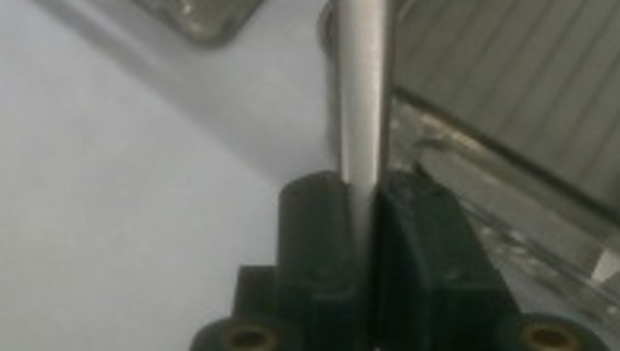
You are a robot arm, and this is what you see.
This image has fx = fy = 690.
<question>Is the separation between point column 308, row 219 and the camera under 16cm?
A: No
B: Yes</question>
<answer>B</answer>
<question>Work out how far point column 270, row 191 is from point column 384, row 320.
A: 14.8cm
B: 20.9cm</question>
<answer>A</answer>
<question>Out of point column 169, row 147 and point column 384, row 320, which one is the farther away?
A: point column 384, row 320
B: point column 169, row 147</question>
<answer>B</answer>
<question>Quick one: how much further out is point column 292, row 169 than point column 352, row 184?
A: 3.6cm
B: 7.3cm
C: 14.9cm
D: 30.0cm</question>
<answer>C</answer>
